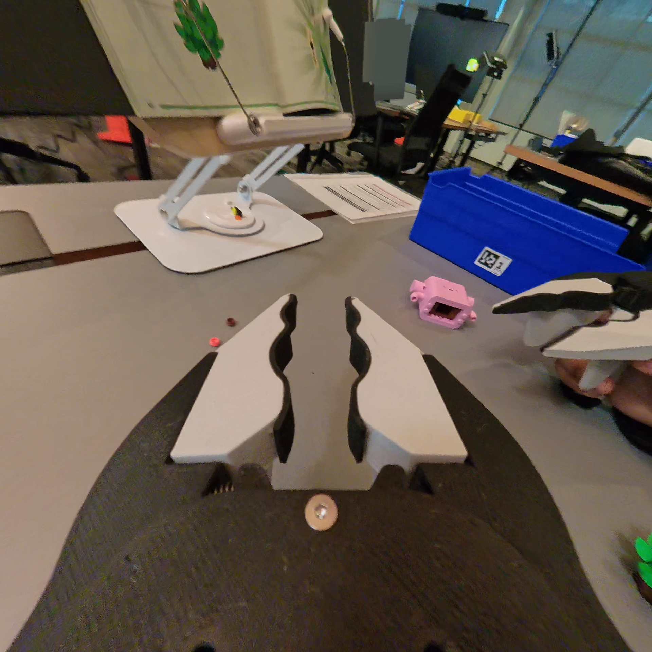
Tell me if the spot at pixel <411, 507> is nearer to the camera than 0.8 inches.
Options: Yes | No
No
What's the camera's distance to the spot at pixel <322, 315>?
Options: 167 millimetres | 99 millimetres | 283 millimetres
283 millimetres
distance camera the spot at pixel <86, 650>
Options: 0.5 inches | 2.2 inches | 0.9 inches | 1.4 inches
1.4 inches
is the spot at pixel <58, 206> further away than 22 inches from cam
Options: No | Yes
No
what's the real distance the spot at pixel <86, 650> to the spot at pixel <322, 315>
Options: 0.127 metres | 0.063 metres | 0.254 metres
0.254 metres
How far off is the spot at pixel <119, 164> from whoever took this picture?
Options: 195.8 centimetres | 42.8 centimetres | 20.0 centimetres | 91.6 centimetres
195.8 centimetres
